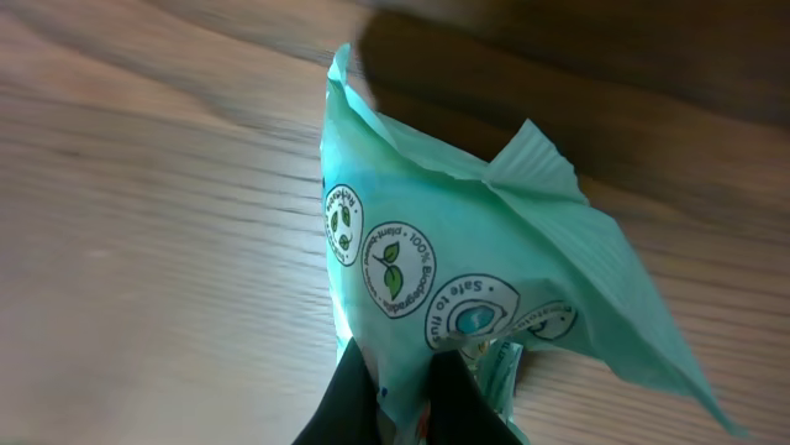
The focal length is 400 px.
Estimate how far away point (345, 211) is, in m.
0.07
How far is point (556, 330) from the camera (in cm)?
7.9
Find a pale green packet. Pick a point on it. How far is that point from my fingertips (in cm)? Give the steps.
Where the fingertips would meet: at (390, 368), depth ~ 9.5 cm
Pale green packet: at (475, 254), depth ~ 7.1 cm
Forward = object depth - fingertip depth = 7.1 - 9.5 = -2.4 cm
Right of the fingertips ~ 1.5 cm
Down from the fingertips ~ -2.9 cm
Straight-line distance = sqrt(forward**2 + right**2 + down**2) = sqrt((-2.4)**2 + 1.5**2 + (-2.9)**2) = 4.1 cm
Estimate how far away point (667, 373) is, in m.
0.08
